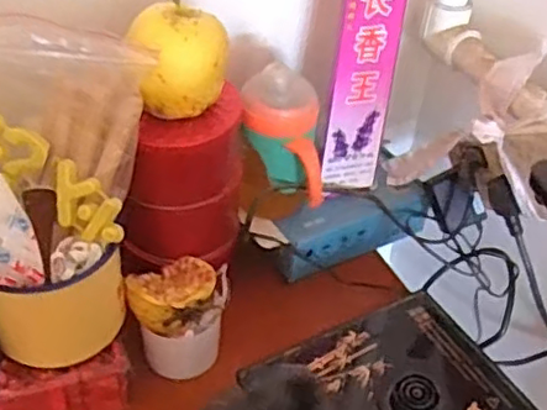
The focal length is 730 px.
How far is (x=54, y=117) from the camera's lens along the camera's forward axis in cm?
51.0

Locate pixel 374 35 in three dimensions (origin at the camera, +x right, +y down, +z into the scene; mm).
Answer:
(86, -144, 622)

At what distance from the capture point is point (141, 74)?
0.497 meters

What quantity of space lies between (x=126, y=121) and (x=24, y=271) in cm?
11.8

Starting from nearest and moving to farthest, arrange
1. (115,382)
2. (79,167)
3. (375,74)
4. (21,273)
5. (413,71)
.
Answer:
(21,273)
(79,167)
(115,382)
(375,74)
(413,71)

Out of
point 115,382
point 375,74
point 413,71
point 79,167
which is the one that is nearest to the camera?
point 79,167

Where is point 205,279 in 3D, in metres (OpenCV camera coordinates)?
(-0.053, 0.059, 0.580)

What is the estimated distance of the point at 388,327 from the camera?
753 millimetres

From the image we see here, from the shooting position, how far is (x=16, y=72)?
496 mm

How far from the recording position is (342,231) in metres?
0.677

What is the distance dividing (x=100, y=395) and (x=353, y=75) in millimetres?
332

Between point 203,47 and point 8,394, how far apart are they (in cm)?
27.9

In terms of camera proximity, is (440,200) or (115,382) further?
(440,200)

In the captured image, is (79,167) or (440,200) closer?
(79,167)

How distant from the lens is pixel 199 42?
1.629ft

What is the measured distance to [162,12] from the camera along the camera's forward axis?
1.662 feet

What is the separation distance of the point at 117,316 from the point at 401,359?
1.060 feet

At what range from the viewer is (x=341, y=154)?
0.673 m

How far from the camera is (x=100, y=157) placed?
1.666 ft

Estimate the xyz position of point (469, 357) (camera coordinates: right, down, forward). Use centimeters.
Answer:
(15.7, 12.2, 58.1)

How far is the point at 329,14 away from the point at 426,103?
0.205 m

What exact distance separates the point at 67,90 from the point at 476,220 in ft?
1.254

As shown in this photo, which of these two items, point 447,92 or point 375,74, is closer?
point 375,74
